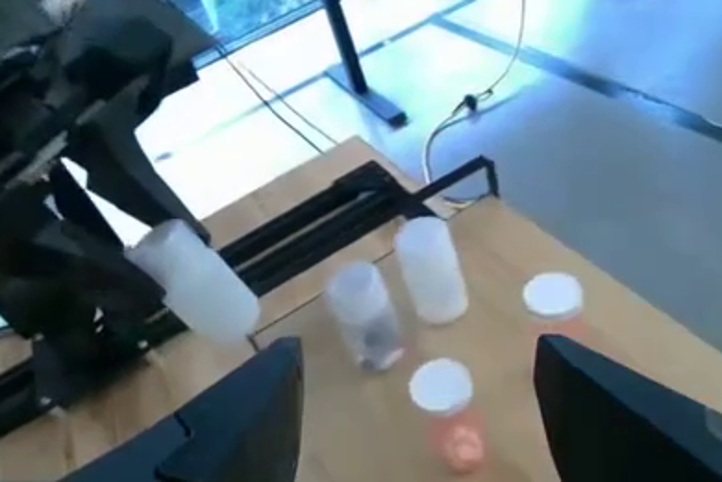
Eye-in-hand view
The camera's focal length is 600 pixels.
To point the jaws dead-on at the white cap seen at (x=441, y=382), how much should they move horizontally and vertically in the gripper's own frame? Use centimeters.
right 1.8 centimeters, then down 8.6 centimeters
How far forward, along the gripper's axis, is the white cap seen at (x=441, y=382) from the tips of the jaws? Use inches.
5.0 inches
